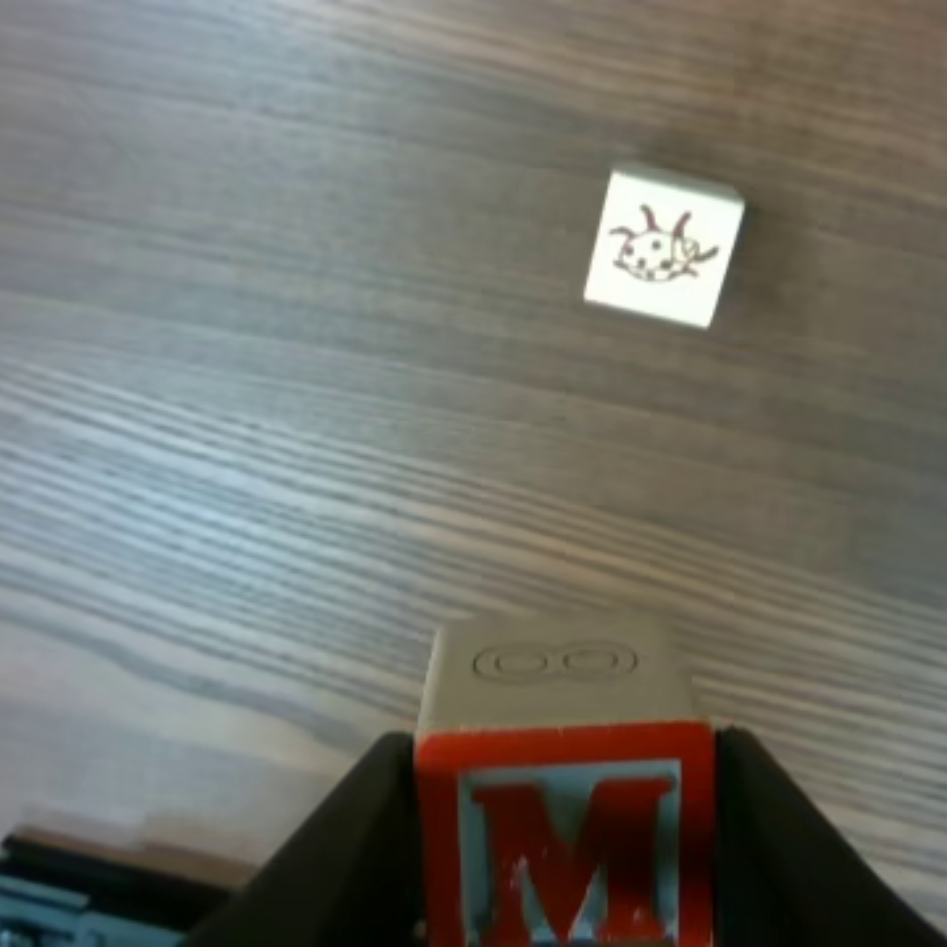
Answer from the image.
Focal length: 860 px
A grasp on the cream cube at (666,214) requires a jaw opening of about 29 millimeters.
